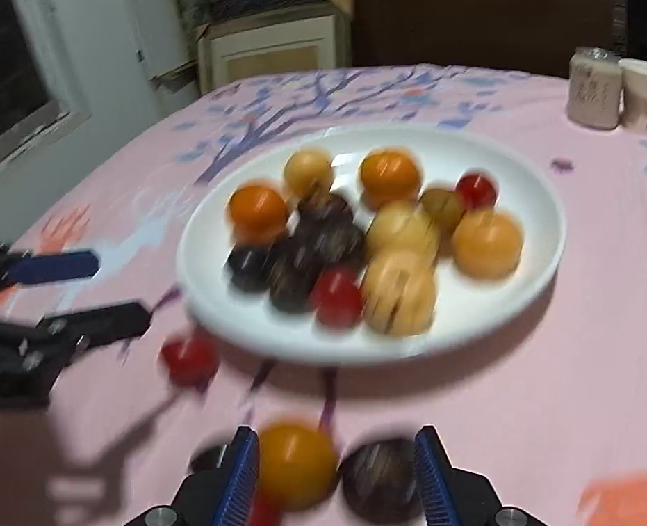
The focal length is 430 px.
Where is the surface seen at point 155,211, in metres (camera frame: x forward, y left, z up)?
(0.411, 0.170, 0.056)

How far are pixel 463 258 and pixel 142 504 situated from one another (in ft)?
0.733

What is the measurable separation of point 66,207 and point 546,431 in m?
0.539

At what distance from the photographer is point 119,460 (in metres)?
0.199

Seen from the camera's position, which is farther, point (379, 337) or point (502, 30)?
point (502, 30)

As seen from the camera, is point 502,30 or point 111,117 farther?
point 111,117

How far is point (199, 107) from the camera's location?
67.8 centimetres

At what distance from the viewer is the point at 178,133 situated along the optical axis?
1.913 ft

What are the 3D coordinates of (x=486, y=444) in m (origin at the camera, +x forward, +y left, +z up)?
(0.172, -0.075, -0.081)

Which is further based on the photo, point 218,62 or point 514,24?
point 218,62

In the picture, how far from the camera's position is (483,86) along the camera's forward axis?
537mm

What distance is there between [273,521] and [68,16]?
161.8 centimetres

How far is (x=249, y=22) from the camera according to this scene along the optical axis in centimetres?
142.9

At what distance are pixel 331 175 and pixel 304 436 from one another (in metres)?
0.211

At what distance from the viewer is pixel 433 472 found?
91 mm

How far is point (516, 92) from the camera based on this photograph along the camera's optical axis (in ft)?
1.672

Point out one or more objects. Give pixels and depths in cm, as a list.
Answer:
- dark fruit (380,481): 15.0 cm

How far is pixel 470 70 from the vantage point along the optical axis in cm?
60.0
